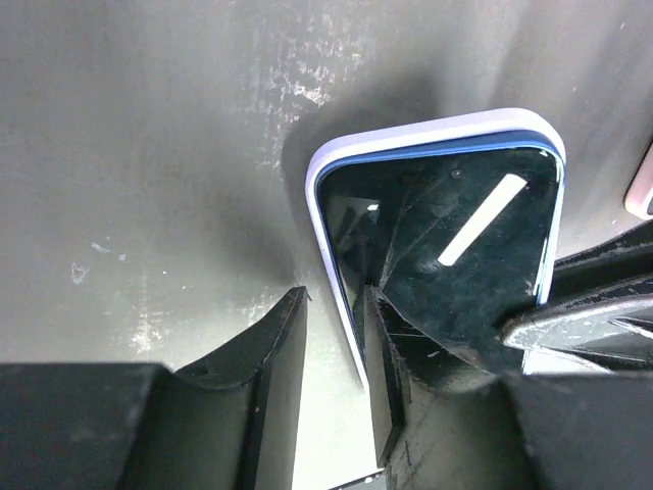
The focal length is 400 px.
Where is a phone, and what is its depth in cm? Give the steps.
Position in the image: (436, 213)
Opposite edges: (327, 270), (557, 230)
Size in the image = √((557 - 327)² + (270 - 230)²) = 233 px
Real size ≈ 7.5 cm
Depth = focal length × real size / size in the image = 400 × 7.5 / 233 = 12.9 cm
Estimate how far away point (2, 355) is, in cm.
11.9
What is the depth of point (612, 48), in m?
0.160
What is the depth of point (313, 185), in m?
0.123
